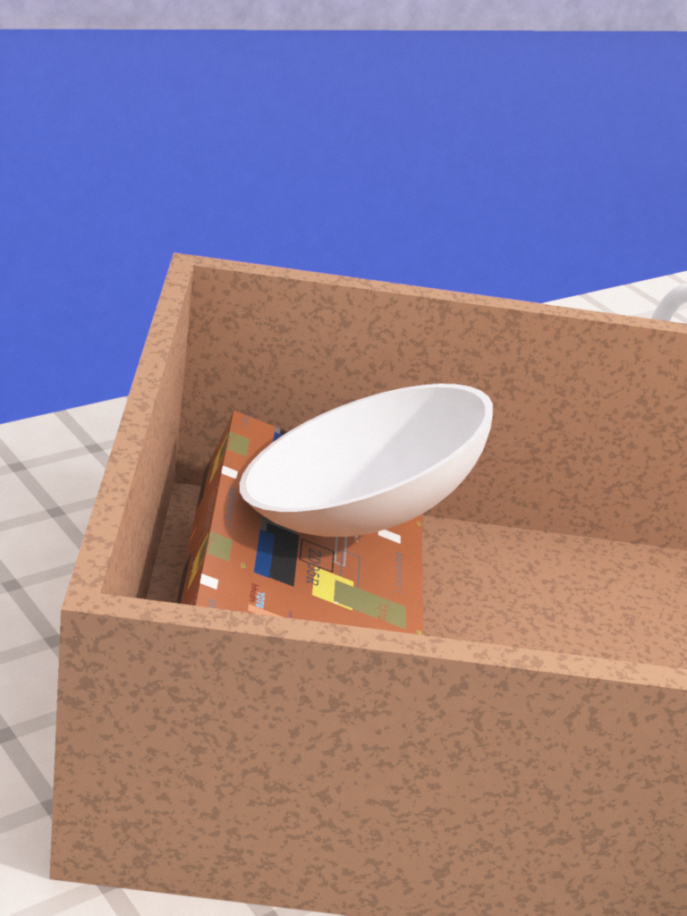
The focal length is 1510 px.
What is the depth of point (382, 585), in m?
0.621
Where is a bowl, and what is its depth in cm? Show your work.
Pixel: (370, 461)
Opposite edges: (252, 506), (490, 422)
Size in pixels = √((490 - 252)² + (506 - 422)²) = 252 px
True size ≈ 10.0 cm
Depth = focal length × true size / size in pixels = 1510 × 10.0 / 252 = 59.9 cm
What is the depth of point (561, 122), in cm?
354.6
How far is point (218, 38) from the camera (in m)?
3.731
